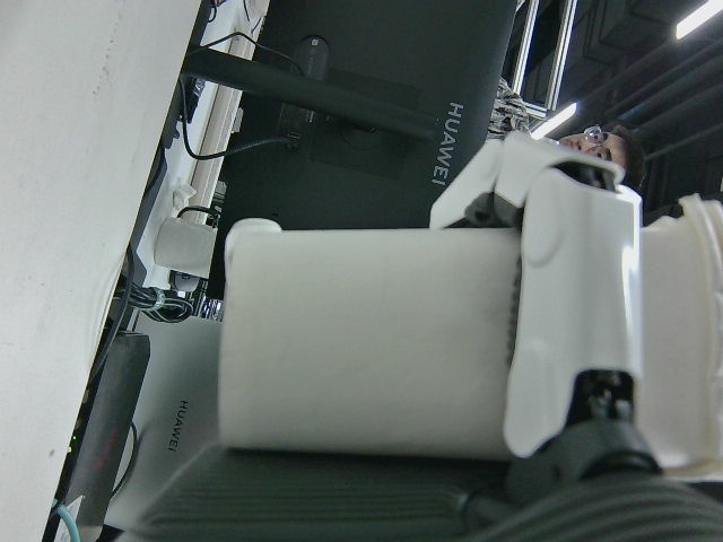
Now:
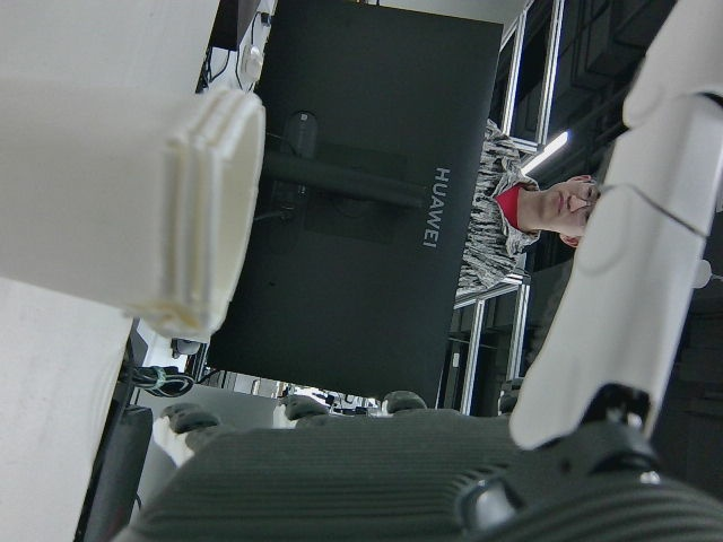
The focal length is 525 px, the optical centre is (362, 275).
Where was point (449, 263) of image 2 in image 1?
hidden
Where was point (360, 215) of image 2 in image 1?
[369, 147]
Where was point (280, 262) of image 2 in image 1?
[285, 193]
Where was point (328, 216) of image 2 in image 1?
[335, 147]
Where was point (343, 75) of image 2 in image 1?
[358, 0]
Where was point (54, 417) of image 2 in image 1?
[51, 304]
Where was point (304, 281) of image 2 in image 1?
[308, 213]
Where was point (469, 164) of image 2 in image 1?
[483, 101]
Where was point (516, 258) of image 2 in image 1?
hidden
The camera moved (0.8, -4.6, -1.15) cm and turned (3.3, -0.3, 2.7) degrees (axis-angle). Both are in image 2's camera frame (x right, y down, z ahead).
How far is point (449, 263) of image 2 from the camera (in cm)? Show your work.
Match in image 1: hidden, so can't triangulate
Depth by eye ≈ 69.3 cm
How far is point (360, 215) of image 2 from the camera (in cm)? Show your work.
Match in image 1: (369, 147)
Lens distortion: small
Without the rotation = (369, 147) rotated by (-3.3, 0.3, -2.7) degrees = (366, 178)
Shift in y = 178 - 215 = -37 px
Pixels from centre = 178 - 275 = -97 px
Depth = (focal length · move down - pixels from centre · move ahead) / shift = (525 · (-4.6) - (-97) · (-1.15)) / (-37) = (-2415 - 111.55) / (-37) = -2526.55 / (-37) = 68.3 cm
